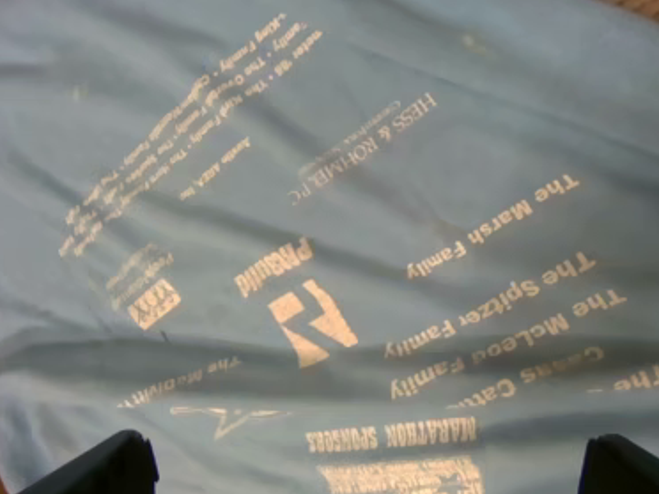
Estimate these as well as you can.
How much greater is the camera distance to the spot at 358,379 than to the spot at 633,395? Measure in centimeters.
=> 5.9 cm.
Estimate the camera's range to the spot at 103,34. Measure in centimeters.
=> It's 31.3 cm away.
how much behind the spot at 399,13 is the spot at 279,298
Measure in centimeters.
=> Depth difference is 6.7 cm.
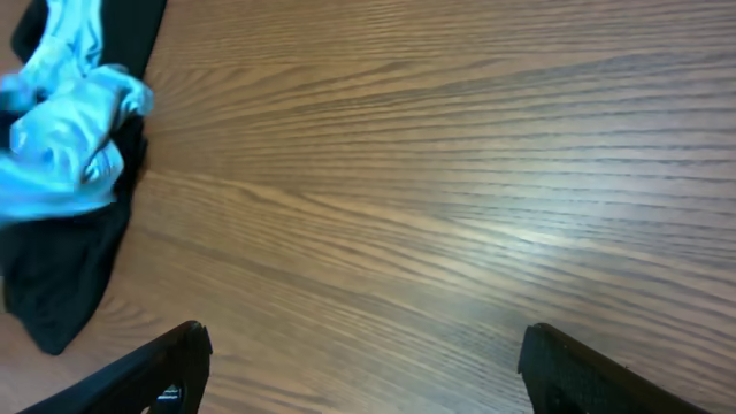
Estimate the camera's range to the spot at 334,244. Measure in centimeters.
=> It's 31.8 cm away.
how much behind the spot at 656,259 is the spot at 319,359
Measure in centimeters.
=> Depth difference is 9.8 cm.
